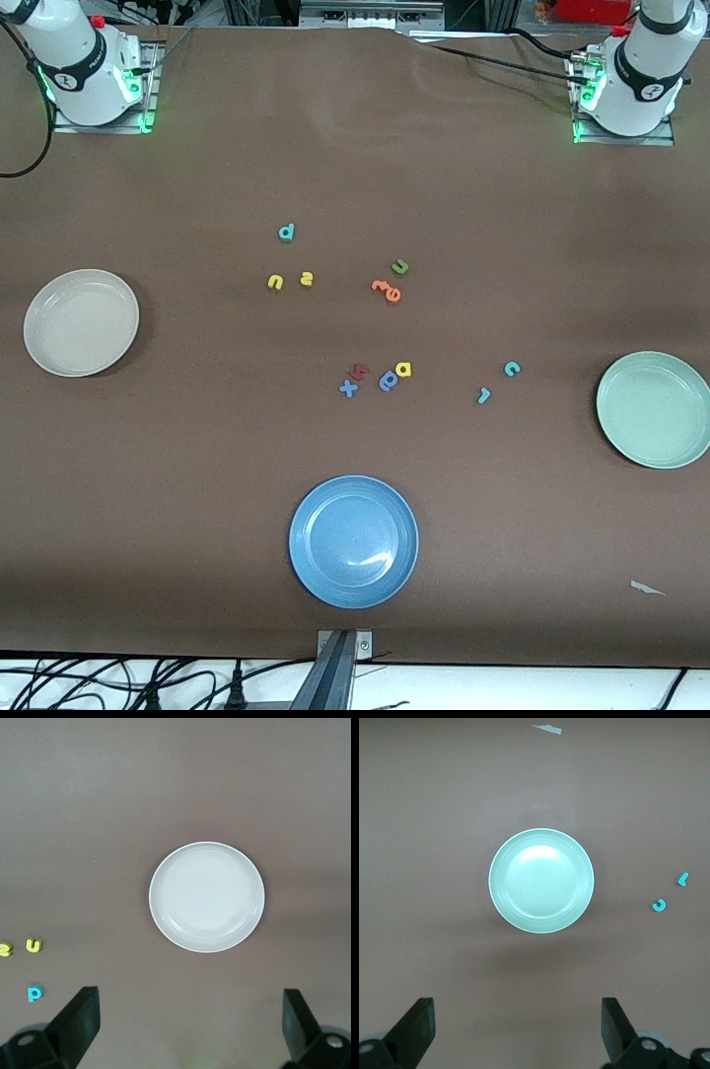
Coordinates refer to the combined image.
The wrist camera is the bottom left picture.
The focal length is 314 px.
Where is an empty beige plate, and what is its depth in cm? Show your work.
Position in the image: (207, 897)
Endpoints: (149, 897), (265, 897)
Size in pixels = 265 - 149 = 116 px
Physical size ~ 20.0 cm
Depth = focal length * physical size / size in pixels = 314 * 20.0 / 116 = 54.1 cm
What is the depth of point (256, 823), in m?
0.533
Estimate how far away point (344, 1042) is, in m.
0.103
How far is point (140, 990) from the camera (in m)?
0.609
